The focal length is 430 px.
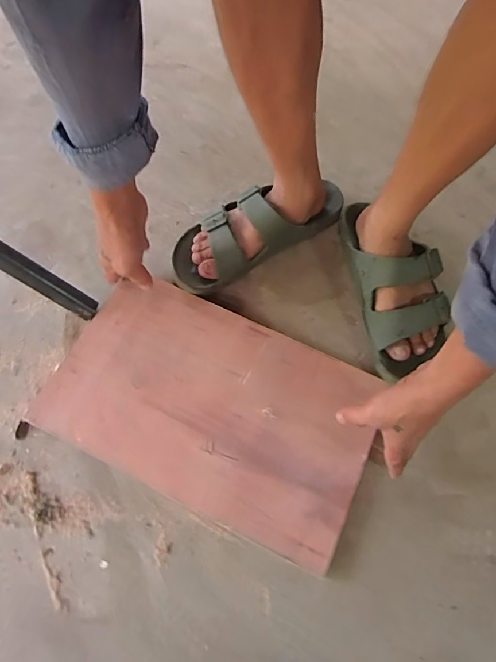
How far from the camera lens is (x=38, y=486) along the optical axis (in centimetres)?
51.0

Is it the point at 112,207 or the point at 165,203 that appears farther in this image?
the point at 165,203

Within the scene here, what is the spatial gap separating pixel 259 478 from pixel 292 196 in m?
0.37

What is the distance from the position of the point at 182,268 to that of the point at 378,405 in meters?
0.35

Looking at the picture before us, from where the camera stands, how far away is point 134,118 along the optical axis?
1.191ft

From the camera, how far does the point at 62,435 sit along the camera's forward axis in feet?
1.67

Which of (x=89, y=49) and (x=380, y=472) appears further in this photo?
(x=380, y=472)

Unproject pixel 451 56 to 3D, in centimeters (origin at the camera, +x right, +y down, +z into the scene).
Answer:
(16.8, -22.7, 35.4)

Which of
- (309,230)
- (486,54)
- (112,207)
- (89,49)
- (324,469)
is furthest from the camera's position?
(309,230)

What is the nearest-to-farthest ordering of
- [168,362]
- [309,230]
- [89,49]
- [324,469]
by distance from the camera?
[89,49]
[324,469]
[168,362]
[309,230]

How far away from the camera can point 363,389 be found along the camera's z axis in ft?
1.82

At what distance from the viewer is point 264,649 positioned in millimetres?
447

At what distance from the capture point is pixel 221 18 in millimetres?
370

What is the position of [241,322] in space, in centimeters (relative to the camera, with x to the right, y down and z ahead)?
(-0.9, -1.1, 59.1)

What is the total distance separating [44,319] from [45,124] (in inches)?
15.02

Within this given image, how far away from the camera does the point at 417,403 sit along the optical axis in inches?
14.88

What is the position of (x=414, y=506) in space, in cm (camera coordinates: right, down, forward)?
(19.6, 20.6, 50.4)

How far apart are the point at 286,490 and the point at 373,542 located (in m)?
0.11

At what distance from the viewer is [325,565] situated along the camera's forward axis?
0.46 m

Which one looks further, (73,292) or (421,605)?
(73,292)

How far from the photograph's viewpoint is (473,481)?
1.743 ft

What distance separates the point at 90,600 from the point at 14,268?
0.39 meters

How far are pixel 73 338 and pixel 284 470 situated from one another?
1.101 feet
